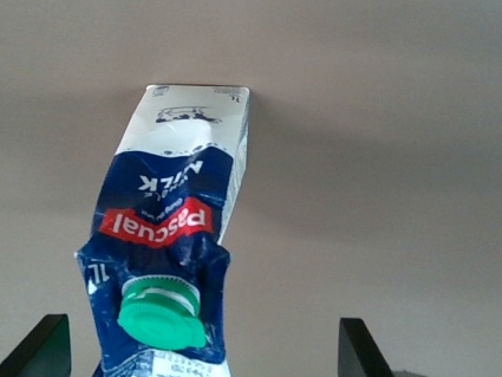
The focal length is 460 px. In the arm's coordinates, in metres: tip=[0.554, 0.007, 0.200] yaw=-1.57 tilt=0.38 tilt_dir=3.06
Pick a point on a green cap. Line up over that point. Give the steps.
Green cap: at (158, 314)
Going straight down, the gripper lands at: (211, 306)
Error right in the picture ≈ -0.019 m
Error up in the picture ≈ 0.001 m
Picture right, in the arm's axes = (cos(yaw), sin(yaw)) = (cos(-1.57), sin(-1.57)) = (0.001, -1.000)
Picture up, in the arm's axes = (-sin(yaw), cos(yaw)) = (1.000, 0.001)
Move = error right · picture right + error up · picture up = -0.019 · (0.001, -1.000) + 0.001 · (1.000, 0.001) = (0.001, 0.019) m
New position = tip + move = (0.554, 0.007) + (0.001, 0.019) = (0.555, 0.026) m
Length of the move = √(0.001² + 0.019²) = 0.019 m
Already lined up (within 0.02 m)? 0.019 < 0.02, so yes
